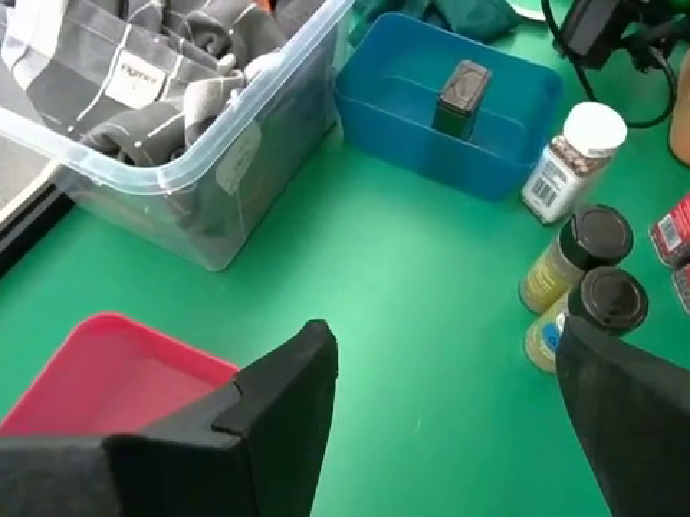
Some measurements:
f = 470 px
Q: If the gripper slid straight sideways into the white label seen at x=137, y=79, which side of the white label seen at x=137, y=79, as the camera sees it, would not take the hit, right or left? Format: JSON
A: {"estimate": "left"}
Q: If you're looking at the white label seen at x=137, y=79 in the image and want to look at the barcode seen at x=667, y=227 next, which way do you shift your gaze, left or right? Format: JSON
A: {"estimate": "right"}
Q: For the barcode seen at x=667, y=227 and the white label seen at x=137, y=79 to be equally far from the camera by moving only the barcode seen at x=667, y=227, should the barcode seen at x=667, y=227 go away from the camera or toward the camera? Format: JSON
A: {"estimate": "toward the camera"}
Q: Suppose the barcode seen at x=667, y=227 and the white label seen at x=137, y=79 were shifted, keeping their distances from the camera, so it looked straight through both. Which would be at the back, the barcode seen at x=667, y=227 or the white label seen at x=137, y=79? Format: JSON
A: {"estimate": "the barcode"}
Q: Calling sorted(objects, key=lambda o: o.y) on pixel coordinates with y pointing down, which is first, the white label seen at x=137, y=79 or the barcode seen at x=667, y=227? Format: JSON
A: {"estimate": "the white label"}
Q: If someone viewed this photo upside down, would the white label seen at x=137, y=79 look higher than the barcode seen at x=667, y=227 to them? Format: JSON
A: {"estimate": "no"}
